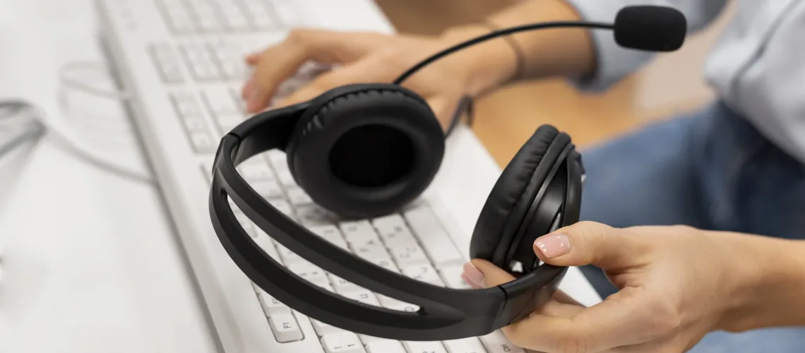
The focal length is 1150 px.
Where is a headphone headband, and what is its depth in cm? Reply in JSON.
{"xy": [342, 263], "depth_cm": 42.7}
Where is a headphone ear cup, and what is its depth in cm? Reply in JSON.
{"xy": [366, 150], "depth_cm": 54.1}
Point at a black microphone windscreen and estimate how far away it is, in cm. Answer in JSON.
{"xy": [650, 28], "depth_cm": 58.4}
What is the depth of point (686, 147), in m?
0.765
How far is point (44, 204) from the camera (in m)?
0.572
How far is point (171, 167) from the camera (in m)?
0.576
